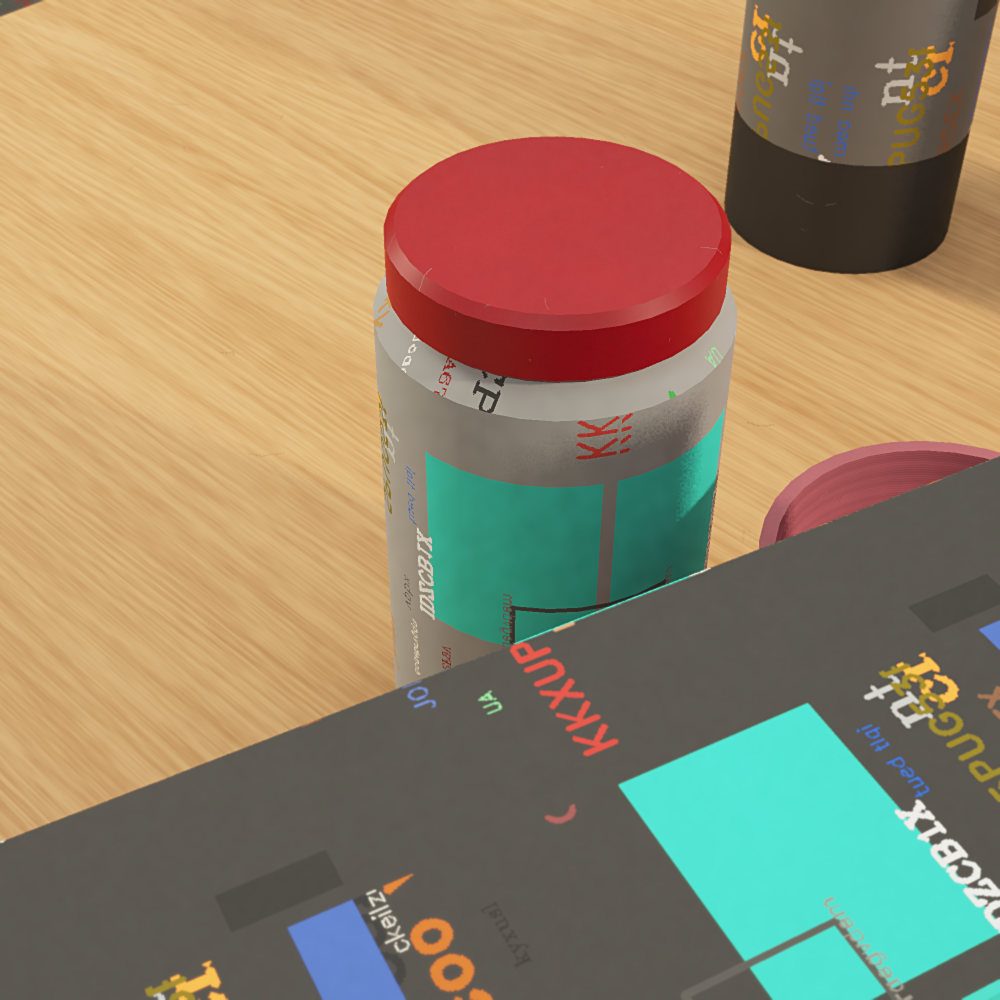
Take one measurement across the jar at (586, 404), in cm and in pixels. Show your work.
Real size ≈ 6.9 cm
Opposite edges: (379, 418), (727, 396)
Size in pixels = √((727 - 379)² + (418 - 396)²) = 349 px
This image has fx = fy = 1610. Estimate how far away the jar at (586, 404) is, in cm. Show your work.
Distance from the camera = focal length × real size / size in pixels = 1610 × 6.9 / 349 = 31.8 cm
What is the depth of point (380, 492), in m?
0.445
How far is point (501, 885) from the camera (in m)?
0.160
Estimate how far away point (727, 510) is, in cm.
44.0
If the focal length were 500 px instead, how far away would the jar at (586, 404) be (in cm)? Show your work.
Distance from the camera = focal length × real size / size in pixels = 500 × 6.9 / 349 = 9.9 cm
